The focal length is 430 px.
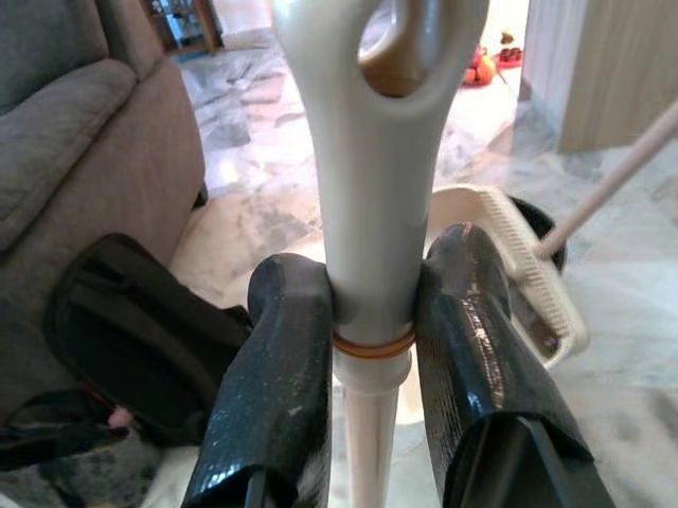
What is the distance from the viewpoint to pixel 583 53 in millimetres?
1099

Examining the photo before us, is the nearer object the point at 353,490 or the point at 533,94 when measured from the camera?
the point at 353,490

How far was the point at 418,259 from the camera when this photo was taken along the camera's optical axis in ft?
0.295

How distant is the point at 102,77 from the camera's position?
0.912 meters

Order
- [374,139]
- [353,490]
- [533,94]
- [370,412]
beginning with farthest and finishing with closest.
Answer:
[533,94] → [353,490] → [370,412] → [374,139]

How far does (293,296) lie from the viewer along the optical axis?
0.081 m

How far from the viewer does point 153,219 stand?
0.999 m

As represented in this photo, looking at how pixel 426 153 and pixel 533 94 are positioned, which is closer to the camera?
pixel 426 153

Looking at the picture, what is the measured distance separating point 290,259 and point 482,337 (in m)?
0.047

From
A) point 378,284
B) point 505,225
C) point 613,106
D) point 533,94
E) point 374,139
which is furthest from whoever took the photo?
point 533,94

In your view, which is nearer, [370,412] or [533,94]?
[370,412]

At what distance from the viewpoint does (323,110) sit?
0.211ft

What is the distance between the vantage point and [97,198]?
2.730 ft

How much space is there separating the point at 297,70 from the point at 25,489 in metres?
0.882

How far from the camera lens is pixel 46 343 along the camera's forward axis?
2.216 feet

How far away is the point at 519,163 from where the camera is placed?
1.305m

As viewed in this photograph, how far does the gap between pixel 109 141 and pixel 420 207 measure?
0.962m

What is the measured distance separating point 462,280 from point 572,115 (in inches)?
53.20

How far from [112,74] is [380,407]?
1.055 meters

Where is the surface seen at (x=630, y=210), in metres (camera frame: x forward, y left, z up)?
(1.082, -0.720, 0.101)

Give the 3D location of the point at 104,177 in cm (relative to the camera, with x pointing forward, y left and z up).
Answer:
(85.2, 47.2, 14.5)

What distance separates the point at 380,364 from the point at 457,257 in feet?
0.109

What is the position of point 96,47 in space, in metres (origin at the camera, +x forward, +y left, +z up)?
(0.952, 0.543, 0.448)
